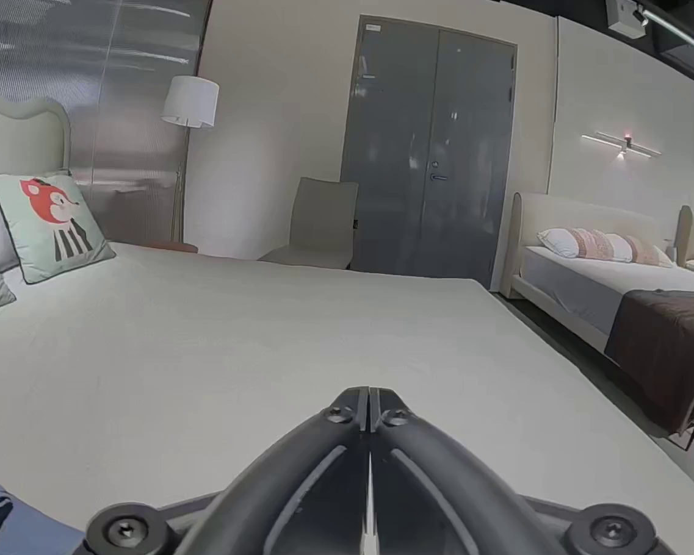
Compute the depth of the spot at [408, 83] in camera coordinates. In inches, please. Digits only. 100.3
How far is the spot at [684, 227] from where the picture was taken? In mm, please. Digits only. 2660
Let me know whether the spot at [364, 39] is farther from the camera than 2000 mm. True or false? true
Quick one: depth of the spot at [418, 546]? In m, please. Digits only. 0.067
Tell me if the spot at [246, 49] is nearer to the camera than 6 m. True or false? true
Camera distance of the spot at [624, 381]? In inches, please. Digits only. 56.3
